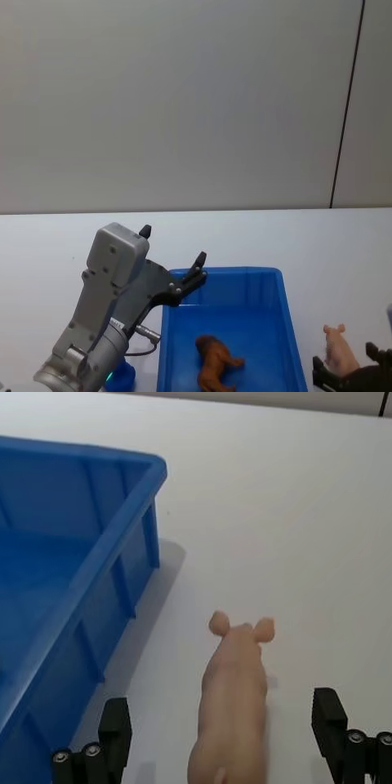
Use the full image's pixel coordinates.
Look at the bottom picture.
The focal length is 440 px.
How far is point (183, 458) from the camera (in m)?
0.405
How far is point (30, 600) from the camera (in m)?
0.278
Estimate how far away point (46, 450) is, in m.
0.268
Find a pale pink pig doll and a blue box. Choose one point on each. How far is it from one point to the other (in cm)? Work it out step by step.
Pale pink pig doll: at (233, 704), depth ~ 17.2 cm
Blue box: at (21, 444), depth ~ 27.4 cm
Difference across the image ~ 18.7 cm
Depth difference = 27.4 - 17.2 = 10.2 cm
Distance = sqrt(difference across the image**2 + depth difference**2) = sqrt(18.7**2 + 10.2**2) = 21.3 cm
